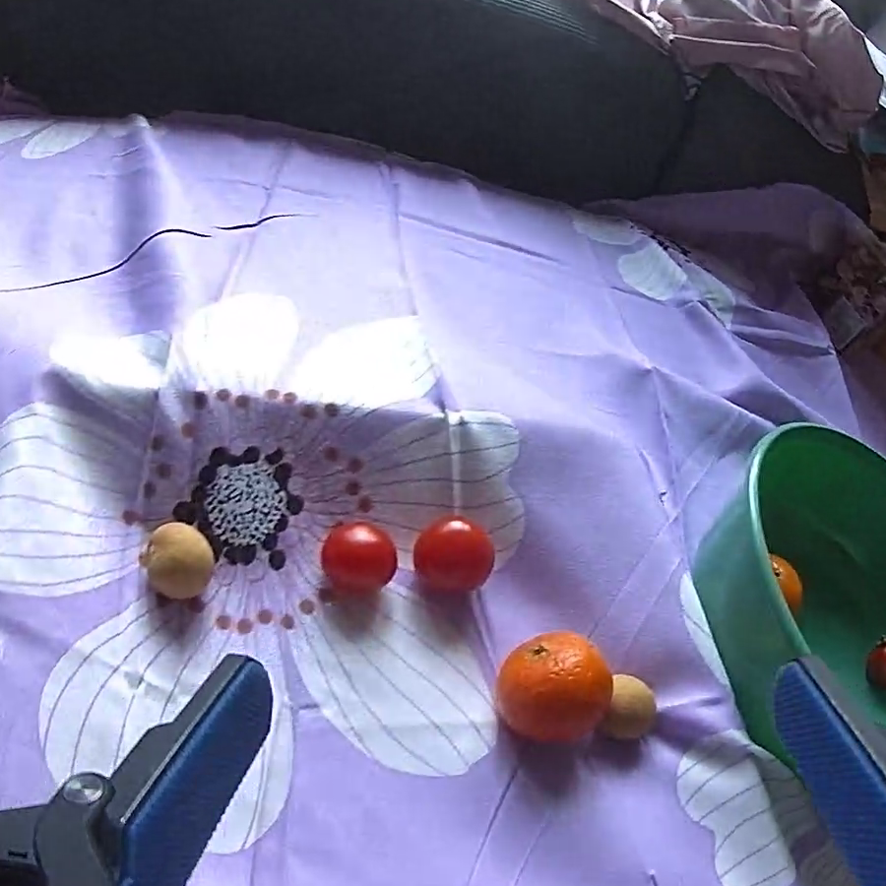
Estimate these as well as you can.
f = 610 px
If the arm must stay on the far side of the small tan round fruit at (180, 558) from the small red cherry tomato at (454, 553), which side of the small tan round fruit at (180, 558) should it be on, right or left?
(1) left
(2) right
(1)
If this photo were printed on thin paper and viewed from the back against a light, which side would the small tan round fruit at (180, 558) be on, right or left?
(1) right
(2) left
(1)
